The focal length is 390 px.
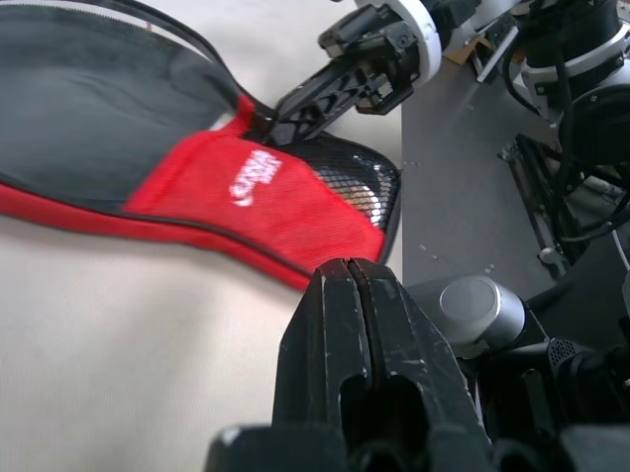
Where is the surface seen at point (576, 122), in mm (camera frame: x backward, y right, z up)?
(-271, 183, 80)

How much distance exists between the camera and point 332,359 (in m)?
0.060

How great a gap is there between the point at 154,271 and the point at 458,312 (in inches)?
12.09

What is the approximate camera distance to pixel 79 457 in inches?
5.41

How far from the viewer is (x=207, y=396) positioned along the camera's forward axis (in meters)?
0.162

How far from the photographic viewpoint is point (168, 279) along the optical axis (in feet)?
0.614

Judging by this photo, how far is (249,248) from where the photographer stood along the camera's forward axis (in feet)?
0.650

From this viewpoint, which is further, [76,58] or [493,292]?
[493,292]

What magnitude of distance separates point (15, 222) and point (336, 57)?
193 millimetres

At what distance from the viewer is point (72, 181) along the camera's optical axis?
196mm

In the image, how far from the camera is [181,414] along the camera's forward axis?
15.5cm

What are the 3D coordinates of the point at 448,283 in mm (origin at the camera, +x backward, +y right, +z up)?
(-419, 143, -51)

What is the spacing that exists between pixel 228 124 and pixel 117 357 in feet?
0.536

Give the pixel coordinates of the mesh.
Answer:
(369, 201)

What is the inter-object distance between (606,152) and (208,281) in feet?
0.904

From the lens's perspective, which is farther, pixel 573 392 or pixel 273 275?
pixel 573 392

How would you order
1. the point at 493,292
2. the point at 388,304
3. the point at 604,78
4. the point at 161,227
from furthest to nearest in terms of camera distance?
the point at 493,292, the point at 604,78, the point at 161,227, the point at 388,304

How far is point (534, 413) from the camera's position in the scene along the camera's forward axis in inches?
12.20
